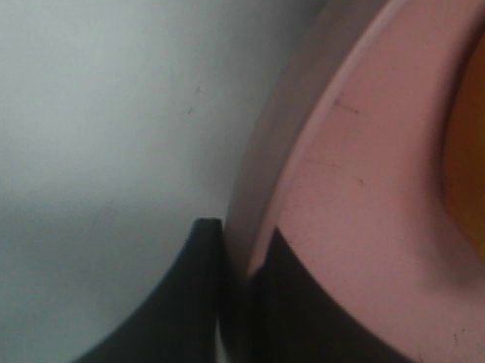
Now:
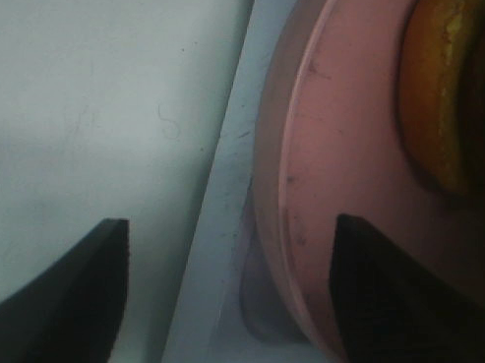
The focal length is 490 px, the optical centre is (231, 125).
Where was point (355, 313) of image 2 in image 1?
on the gripper
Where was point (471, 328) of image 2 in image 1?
on the gripper
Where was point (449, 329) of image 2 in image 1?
on the gripper
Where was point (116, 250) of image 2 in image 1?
on the gripper
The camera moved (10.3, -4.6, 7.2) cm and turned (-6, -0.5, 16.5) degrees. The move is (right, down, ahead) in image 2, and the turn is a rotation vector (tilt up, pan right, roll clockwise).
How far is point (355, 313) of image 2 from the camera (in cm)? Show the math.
Same point in image 1: it moves with the camera, so can't triangulate
Depth by eye ≈ 10.7 cm
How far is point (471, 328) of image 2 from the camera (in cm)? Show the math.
Same point in image 1: it moves with the camera, so can't triangulate
Depth by eye ≈ 7.2 cm
